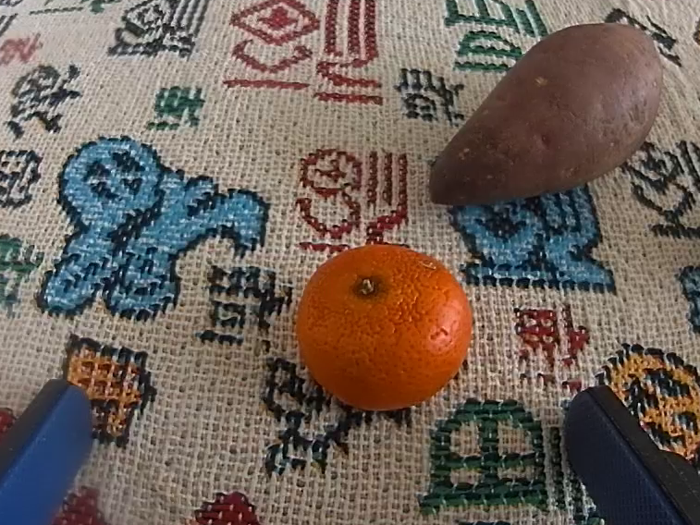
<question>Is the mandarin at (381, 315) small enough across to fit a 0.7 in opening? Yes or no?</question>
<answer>no</answer>
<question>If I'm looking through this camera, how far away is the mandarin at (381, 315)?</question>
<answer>9.9 cm</answer>
